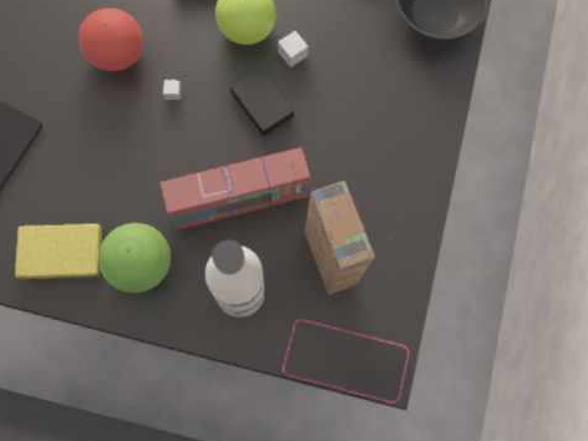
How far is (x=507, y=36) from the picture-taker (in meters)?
1.73

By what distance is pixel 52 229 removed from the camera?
878mm

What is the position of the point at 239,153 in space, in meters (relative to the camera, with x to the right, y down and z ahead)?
(-0.071, -0.088, 0.934)

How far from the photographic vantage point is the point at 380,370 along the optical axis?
2.826 ft

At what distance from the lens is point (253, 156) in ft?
3.06

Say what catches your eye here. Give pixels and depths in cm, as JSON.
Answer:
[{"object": "box", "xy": [236, 188], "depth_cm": 83.5}, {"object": "bottle", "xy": [236, 279], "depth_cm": 70.6}]

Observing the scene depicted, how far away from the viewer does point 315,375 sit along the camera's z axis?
85.8 cm

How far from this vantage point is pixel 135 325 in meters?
0.88

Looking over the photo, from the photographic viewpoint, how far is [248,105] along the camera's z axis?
92.8 cm

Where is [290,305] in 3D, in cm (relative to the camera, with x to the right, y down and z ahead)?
(-0.4, 10.6, 88.7)

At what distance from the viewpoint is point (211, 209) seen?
861 mm
